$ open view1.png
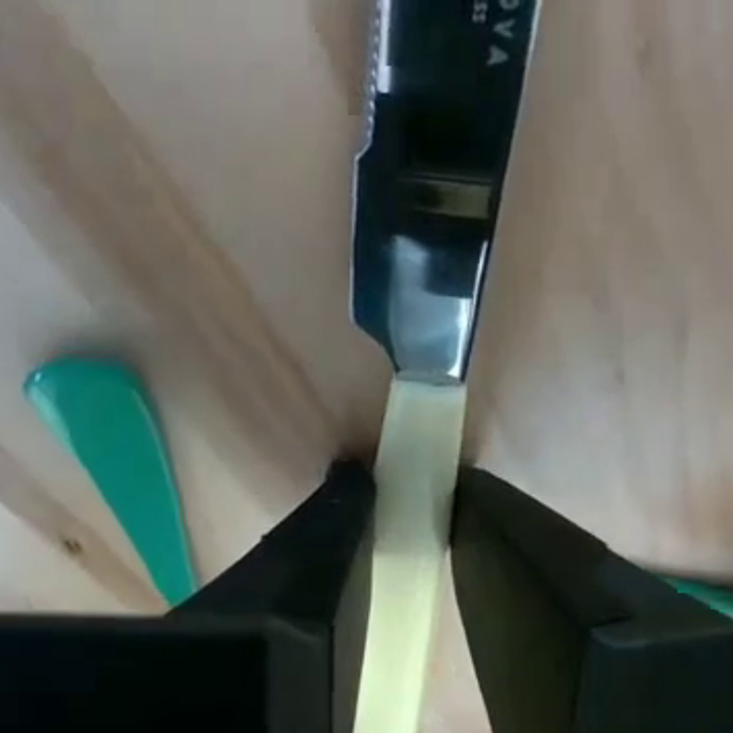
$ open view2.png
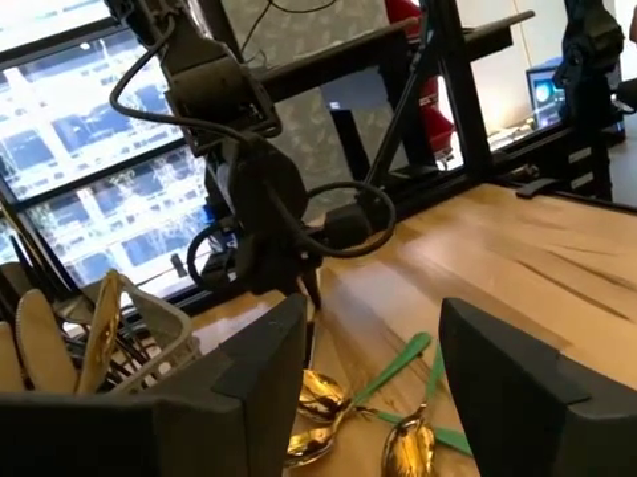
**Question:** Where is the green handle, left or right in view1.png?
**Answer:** Left.

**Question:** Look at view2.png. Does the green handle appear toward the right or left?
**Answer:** Right.

